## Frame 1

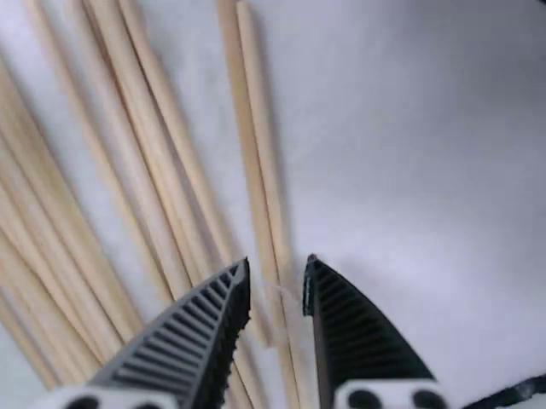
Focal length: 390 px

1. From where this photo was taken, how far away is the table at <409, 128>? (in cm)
13.2 cm
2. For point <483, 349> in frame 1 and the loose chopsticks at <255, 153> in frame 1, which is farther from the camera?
Point <483, 349> in frame 1
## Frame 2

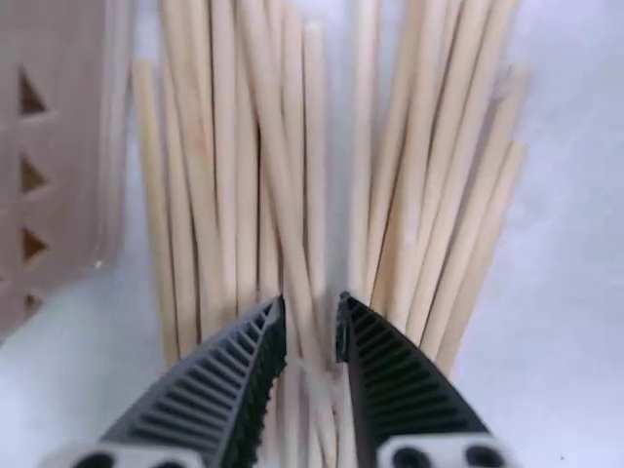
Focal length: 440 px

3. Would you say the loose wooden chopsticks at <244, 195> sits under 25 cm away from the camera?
Yep
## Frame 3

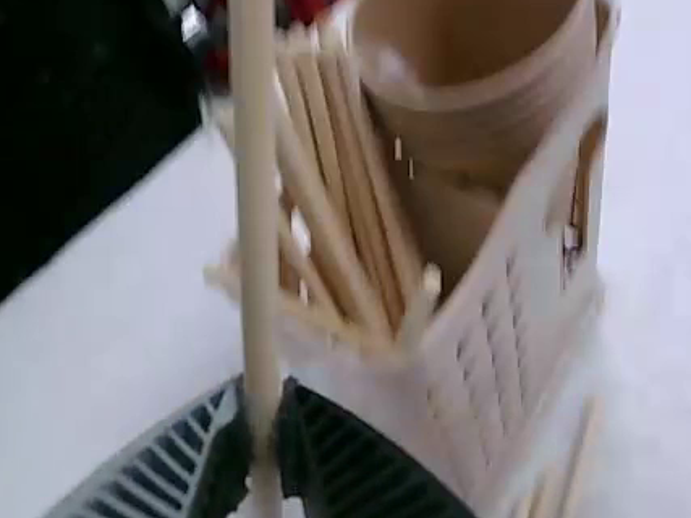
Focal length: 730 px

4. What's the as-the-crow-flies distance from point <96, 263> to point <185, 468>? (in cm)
35.0 cm
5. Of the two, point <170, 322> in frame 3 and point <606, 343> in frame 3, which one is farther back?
Point <170, 322> in frame 3
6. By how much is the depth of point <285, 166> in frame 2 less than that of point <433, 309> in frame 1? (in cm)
4.4 cm
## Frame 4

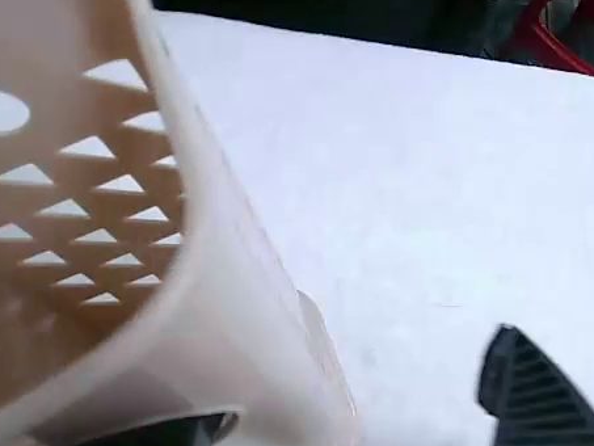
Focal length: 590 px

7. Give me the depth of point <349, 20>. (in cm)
57.0 cm
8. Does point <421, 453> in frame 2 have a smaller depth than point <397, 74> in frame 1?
Yep
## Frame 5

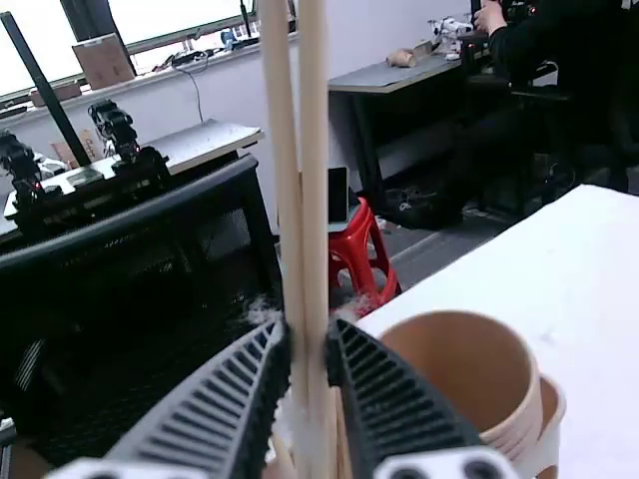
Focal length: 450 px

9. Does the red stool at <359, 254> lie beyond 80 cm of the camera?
Yep
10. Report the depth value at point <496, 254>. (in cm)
51.0 cm
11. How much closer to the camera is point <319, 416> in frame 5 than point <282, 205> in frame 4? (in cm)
15.1 cm
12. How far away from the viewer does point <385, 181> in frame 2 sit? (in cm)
12.1 cm
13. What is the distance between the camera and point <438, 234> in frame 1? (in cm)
14.8 cm
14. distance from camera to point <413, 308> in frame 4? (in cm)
26.8 cm
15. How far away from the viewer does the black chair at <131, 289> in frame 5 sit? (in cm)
53.1 cm
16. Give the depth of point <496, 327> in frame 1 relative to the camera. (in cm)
16.3 cm
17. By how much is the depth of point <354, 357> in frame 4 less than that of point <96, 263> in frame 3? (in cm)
17.8 cm
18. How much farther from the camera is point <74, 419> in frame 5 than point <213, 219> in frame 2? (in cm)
44.6 cm
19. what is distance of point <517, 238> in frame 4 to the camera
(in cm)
28.7 cm
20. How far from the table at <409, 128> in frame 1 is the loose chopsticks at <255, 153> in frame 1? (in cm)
5.3 cm
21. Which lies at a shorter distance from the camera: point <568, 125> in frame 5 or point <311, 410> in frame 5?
Point <311, 410> in frame 5
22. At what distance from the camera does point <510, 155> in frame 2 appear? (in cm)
11.6 cm
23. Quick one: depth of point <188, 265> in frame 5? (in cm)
55.7 cm
